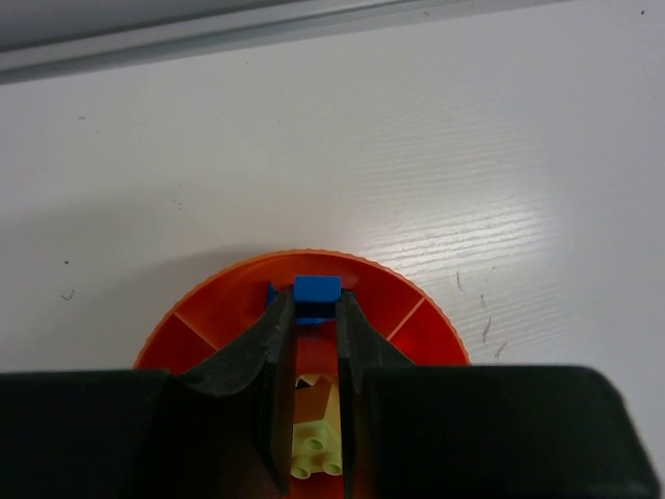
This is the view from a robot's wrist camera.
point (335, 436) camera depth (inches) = 6.3
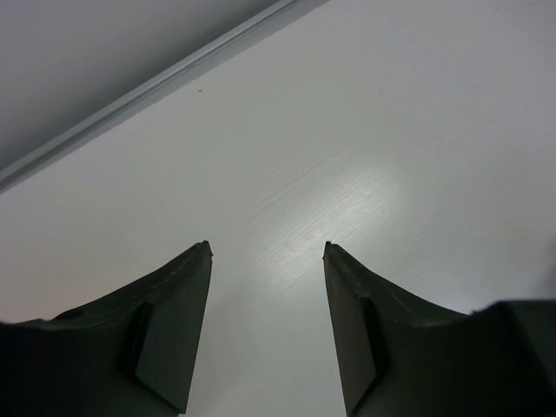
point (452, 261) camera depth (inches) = 15.6
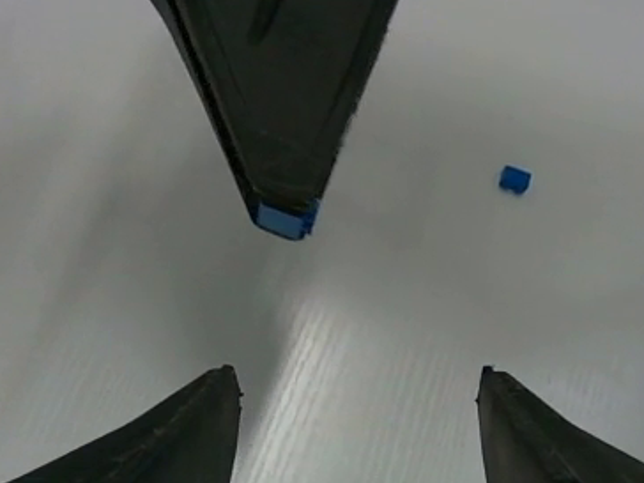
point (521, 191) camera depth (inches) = 15.4
